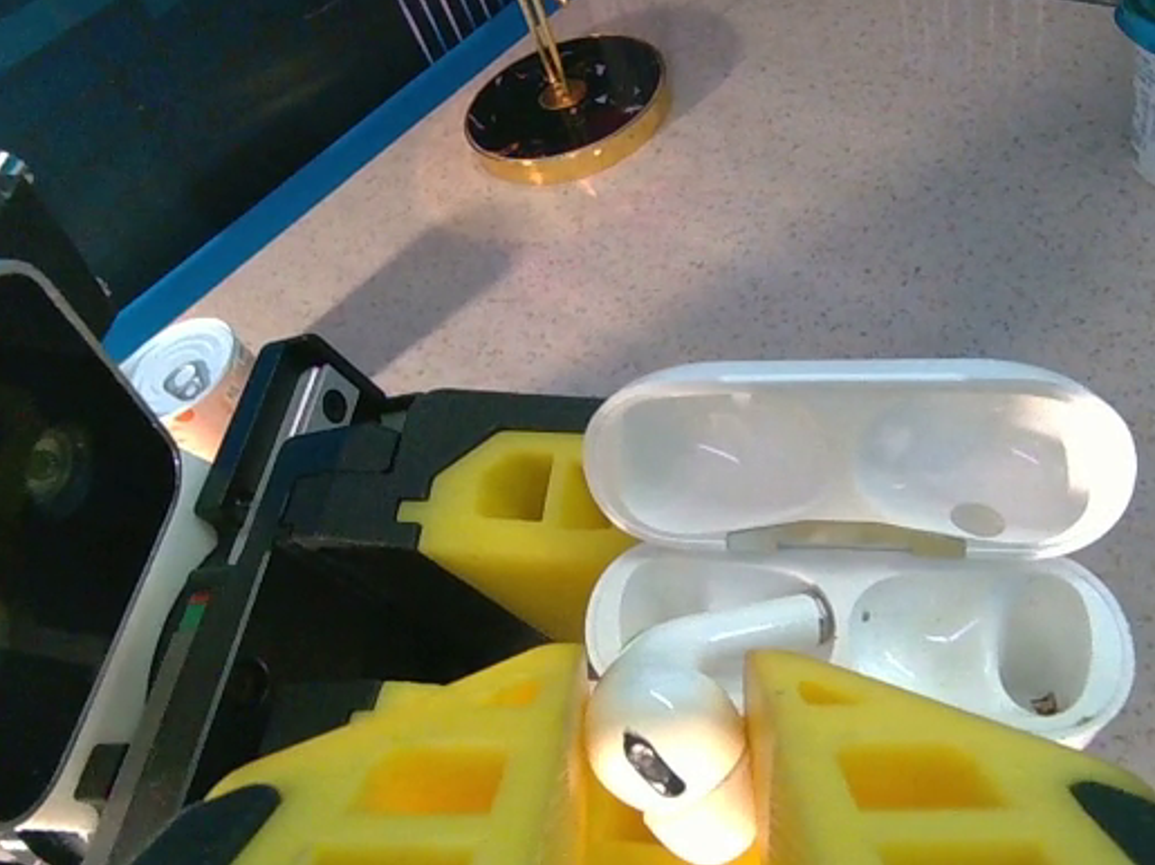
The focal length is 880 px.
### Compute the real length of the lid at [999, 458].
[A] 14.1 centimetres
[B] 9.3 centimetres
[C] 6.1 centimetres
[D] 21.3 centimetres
C

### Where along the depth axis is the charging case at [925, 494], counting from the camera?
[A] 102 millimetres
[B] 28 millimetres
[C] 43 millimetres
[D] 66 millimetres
A

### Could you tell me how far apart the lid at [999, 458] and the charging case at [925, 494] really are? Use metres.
0.009 metres.

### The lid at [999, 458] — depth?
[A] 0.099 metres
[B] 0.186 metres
A

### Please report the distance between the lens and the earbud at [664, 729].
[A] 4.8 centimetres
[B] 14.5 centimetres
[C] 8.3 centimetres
C

